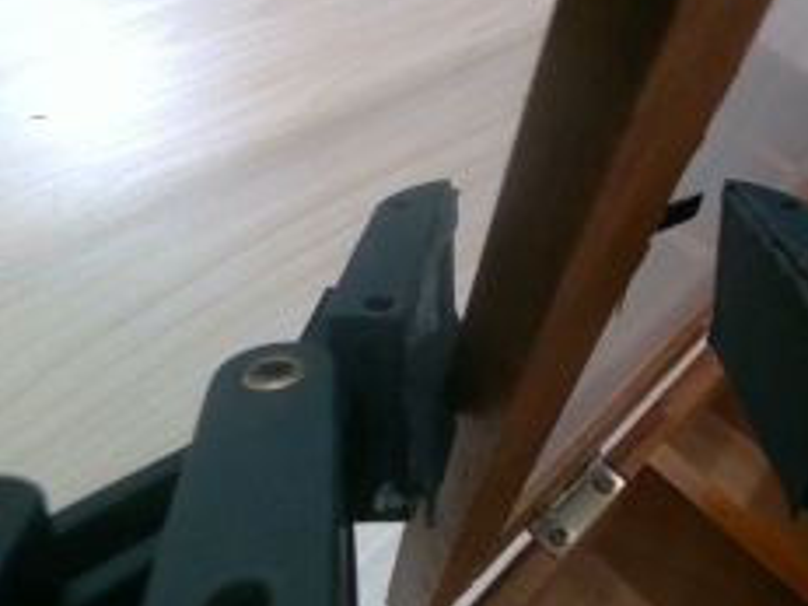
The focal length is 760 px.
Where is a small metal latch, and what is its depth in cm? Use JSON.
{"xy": [578, 506], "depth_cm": 15.9}
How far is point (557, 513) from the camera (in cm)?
15.8
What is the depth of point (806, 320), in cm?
7.4
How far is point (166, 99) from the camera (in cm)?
30.0
